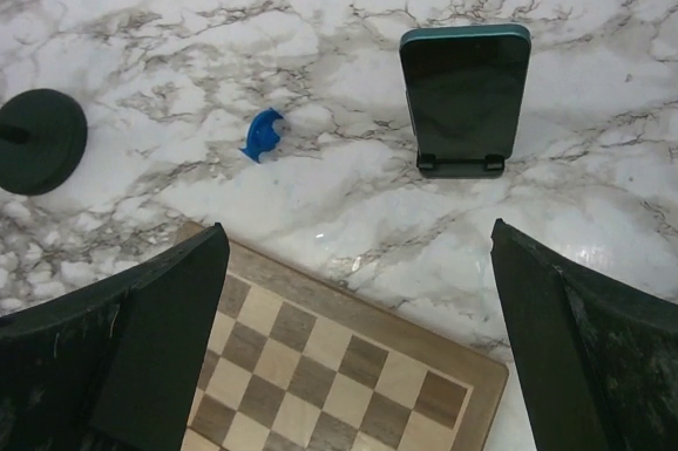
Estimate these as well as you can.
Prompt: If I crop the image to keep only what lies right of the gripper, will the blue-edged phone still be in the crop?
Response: yes

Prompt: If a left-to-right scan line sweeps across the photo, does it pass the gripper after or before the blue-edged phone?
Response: before

